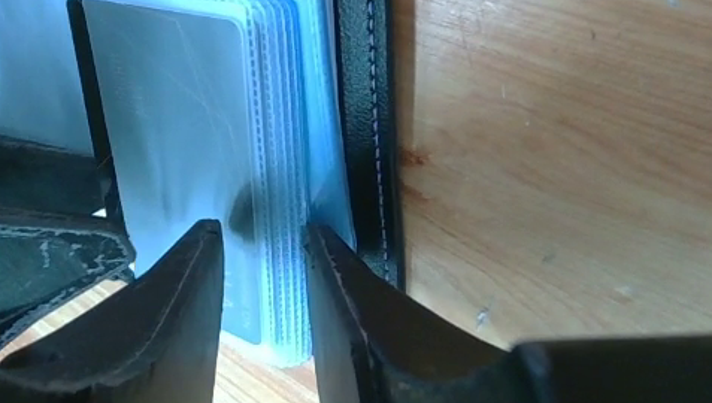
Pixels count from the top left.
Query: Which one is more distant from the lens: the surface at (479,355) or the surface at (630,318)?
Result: Of the surface at (479,355) and the surface at (630,318), the one farther from the camera is the surface at (630,318).
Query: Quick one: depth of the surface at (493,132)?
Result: From where the picture was taken, the surface at (493,132) is about 125 millimetres away.
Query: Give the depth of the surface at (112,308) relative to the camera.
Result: The depth of the surface at (112,308) is 90 millimetres.
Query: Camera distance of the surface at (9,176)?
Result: The surface at (9,176) is at a depth of 163 millimetres.
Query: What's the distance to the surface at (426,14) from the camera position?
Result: Along the camera's viewing axis, the surface at (426,14) is 120 millimetres out.
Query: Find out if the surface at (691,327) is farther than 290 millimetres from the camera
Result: no
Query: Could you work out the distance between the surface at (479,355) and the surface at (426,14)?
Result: Measured in 3D, the distance from the surface at (479,355) to the surface at (426,14) is 68 millimetres.
